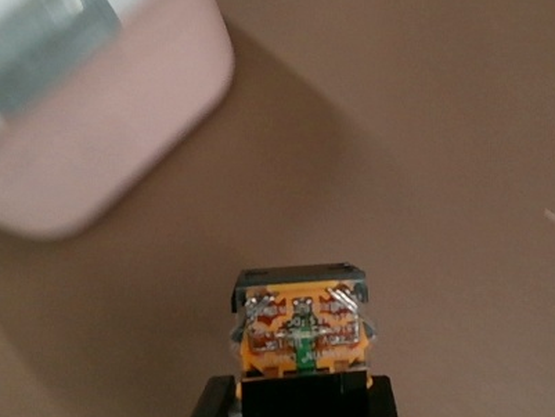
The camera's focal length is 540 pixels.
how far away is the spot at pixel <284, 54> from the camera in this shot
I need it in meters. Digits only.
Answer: 0.386
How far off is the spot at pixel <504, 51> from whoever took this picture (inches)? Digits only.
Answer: 13.7
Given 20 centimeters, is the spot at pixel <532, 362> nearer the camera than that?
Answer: no
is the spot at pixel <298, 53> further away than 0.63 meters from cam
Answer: no
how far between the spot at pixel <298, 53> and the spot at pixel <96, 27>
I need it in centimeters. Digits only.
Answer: 17.5
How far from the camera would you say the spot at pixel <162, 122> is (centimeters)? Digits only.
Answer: 35.3
